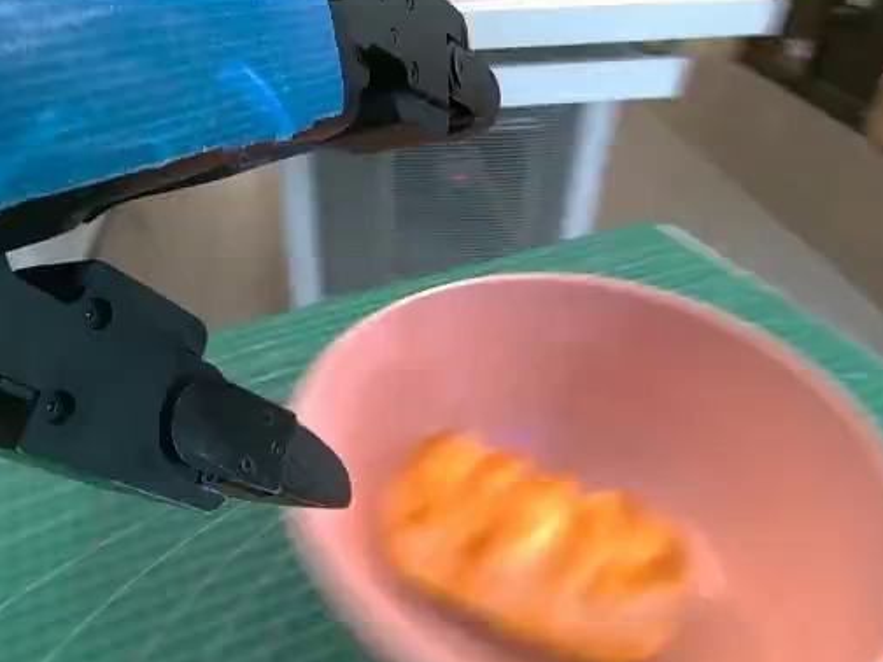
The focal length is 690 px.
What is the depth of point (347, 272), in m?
1.24
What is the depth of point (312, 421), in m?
0.23
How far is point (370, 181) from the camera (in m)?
1.16
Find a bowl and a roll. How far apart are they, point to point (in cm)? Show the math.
Bowl: pixel (784, 473), depth ≈ 24.3 cm
Roll: pixel (538, 547), depth ≈ 23.1 cm
Difference in the image plane ≈ 9.3 cm
Depth difference = 24.3 − 23.1 = 1.2 cm
Distance = √(difference in the image plane² + depth difference²) = √(9.3² + 1.2²) = 9.4 cm
